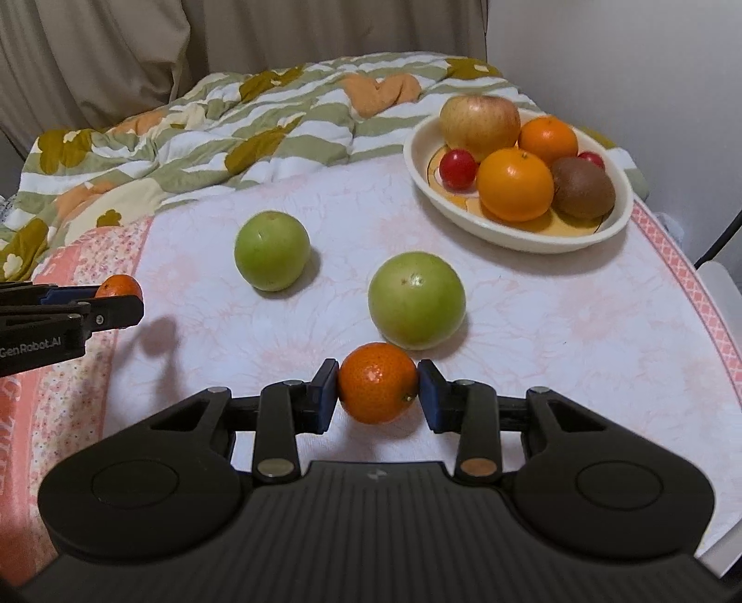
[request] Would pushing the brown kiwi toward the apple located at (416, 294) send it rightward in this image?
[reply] no
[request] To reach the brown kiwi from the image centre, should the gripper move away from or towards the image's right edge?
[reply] towards
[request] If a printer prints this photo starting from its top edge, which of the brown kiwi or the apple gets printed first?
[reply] the brown kiwi
